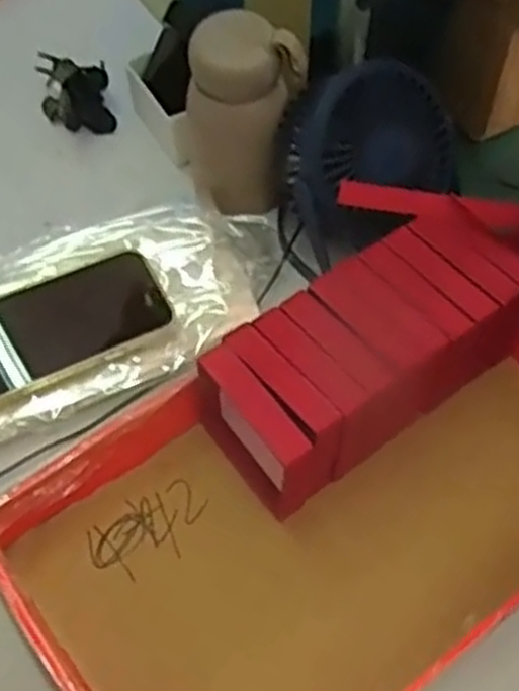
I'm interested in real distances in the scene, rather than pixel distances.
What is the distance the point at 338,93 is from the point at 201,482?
29.0 cm

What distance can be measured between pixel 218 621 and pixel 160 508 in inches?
3.47

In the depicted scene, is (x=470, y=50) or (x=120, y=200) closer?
(x=470, y=50)

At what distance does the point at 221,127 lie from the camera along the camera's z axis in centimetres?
64.3

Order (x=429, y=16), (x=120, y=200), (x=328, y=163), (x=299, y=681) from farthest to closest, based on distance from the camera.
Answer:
(x=120, y=200)
(x=429, y=16)
(x=328, y=163)
(x=299, y=681)

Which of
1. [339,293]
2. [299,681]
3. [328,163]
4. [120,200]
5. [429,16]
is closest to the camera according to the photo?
[299,681]

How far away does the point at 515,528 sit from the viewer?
541 mm

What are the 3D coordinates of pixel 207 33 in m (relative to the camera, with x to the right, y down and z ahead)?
(-0.036, -0.220, 0.599)

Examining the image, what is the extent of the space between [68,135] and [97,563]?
0.414 m

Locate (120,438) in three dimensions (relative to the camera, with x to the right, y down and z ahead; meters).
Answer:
(-0.091, 0.062, 0.530)

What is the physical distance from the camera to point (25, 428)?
0.564 m

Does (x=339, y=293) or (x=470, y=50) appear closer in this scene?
(x=339, y=293)

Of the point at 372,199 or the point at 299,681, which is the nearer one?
the point at 299,681

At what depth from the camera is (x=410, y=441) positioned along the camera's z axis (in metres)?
0.561

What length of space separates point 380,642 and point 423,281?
0.781ft

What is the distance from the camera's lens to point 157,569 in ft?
1.692

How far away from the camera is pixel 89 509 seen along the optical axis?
53.5cm

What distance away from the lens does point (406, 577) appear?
1.699ft

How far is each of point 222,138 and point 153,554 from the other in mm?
326

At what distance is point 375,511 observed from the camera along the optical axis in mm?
537

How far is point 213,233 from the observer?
0.655 metres

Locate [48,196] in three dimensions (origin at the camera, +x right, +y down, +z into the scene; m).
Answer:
(-0.188, -0.131, 0.744)
